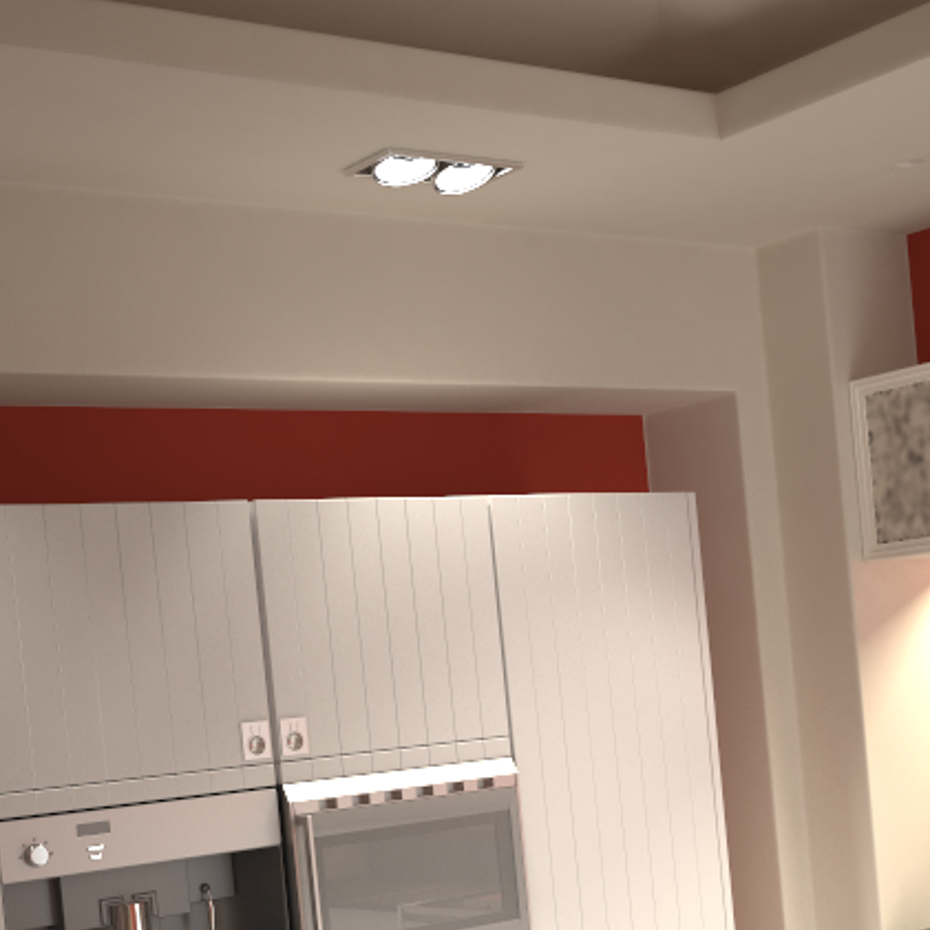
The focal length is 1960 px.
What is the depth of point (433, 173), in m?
4.402
